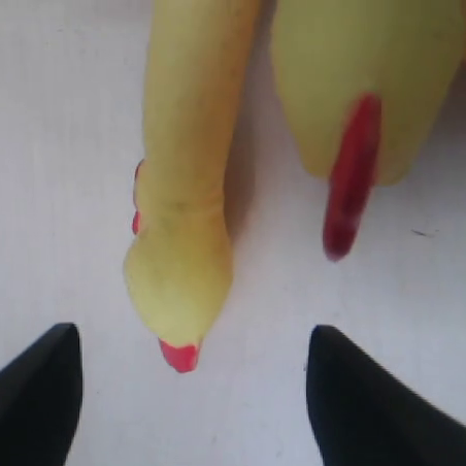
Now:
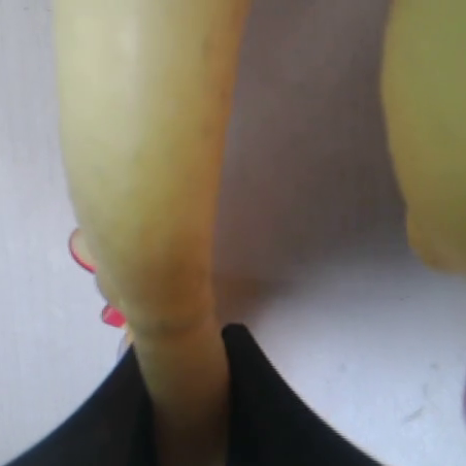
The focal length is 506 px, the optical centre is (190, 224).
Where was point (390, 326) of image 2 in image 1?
[317, 254]
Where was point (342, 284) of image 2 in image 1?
[284, 225]
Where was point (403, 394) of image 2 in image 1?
[328, 303]
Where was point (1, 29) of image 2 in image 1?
[40, 48]
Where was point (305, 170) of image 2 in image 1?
[258, 145]
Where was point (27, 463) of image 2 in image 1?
on the gripper
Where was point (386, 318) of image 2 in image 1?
[314, 248]
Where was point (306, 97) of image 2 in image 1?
[257, 93]
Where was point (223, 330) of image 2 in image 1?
on the gripper
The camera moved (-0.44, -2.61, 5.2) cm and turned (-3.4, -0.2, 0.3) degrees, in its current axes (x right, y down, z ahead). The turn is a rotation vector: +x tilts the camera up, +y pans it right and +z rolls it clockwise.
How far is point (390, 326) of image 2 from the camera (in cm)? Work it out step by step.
Same point in image 1: (317, 254)
Lens distortion: small
Corrected for the turn = (317, 254) rotated by (3.4, 0.2, -0.3) degrees = (319, 223)
Shift in y = 223 - 326 = -103 px
Pixels from centre = 223 - 224 = -1 px
Depth = (focal length * move down - pixels from centre * move ahead) / shift = (506 * (-2.61) - (-1) * 5.2) / (-103) = (-1320.66 - (-5.2)) / (-103) = -1315.46 / (-103) = 12.8 cm
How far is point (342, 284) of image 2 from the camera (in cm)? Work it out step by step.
Same point in image 1: (284, 225)
Lens distortion: small
Corrected for the turn = (284, 225) rotated by (3.4, 0.2, -0.3) degrees = (286, 194)
Shift in y = 194 - 284 = -90 px
Pixels from centre = 194 - 224 = -30 px
Depth = (focal length * move down - pixels from centre * move ahead) / shift = (506 * (-2.61) - (-30) * 5.2) / (-90) = (-1320.66 - (-156)) / (-90) = -1164.66 / (-90) = 12.9 cm
